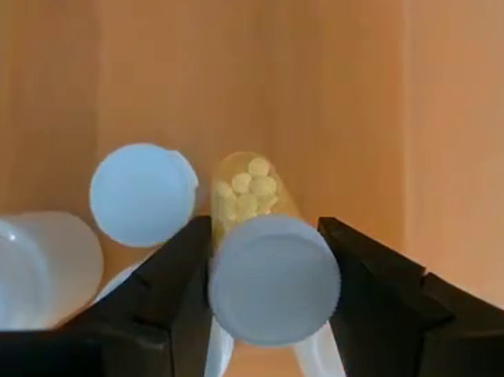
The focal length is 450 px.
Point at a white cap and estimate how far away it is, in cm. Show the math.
Pixel: (274, 282)
Edges: (210, 281), (340, 281)
Size in the image = 340 − 210 = 130 px
Actual size ≈ 2.5 cm
Depth = focal length × actual size ÷ size in the image = 450 × 2.5 ÷ 130 = 8.7 cm
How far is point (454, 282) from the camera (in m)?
0.167
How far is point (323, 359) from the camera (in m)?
0.109
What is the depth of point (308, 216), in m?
0.171
